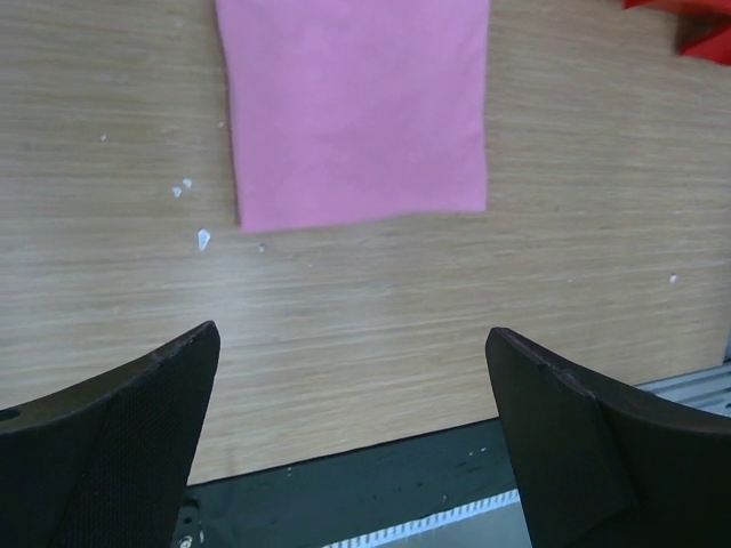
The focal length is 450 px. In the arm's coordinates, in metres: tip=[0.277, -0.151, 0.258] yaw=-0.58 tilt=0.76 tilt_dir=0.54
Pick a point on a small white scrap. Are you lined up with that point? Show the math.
Small white scrap: pixel (203, 236)
Going straight down, the gripper lands at: (244, 241)
Offset right in the picture ~ -0.032 m
Offset up in the picture ~ 0.005 m
Picture right, in the arm's axes = (cos(yaw), sin(yaw)) = (cos(-0.58), sin(-0.58)) = (0.836, -0.548)
Picture up, in the arm's axes = (-sin(yaw), cos(yaw)) = (0.548, 0.836)
Move = offset right * picture right + offset up * picture up = -0.032 * (0.836, -0.548) + 0.005 * (0.548, 0.836) = (-0.024, 0.022) m
New position = tip + move = (0.277, -0.151) + (-0.024, 0.022) = (0.253, -0.129) m
Distance to move = sqrt((-0.024)**2 + 0.022**2) = 0.033 m
Lined up (within 0.02 m)? 0.033 >= 0.02, so no
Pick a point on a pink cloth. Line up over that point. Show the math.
Pink cloth: pixel (356, 99)
Going straight down, the gripper lands at: (244, 241)
Offset right in the picture ~ 0.090 m
Offset up in the picture ~ 0.113 m
Picture right, in the arm's axes = (cos(yaw), sin(yaw)) = (cos(-0.58), sin(-0.58)) = (0.836, -0.548)
Picture up, in the arm's axes = (-sin(yaw), cos(yaw)) = (0.548, 0.836)
Move = offset right * picture right + offset up * picture up = 0.090 * (0.836, -0.548) + 0.113 * (0.548, 0.836) = (0.137, 0.045) m
New position = tip + move = (0.277, -0.151) + (0.137, 0.045) = (0.414, -0.106) m
Distance to move = sqrt(0.137**2 + 0.045**2) = 0.144 m
Lined up already (within 0.02 m)? 0.144 >= 0.02, so no
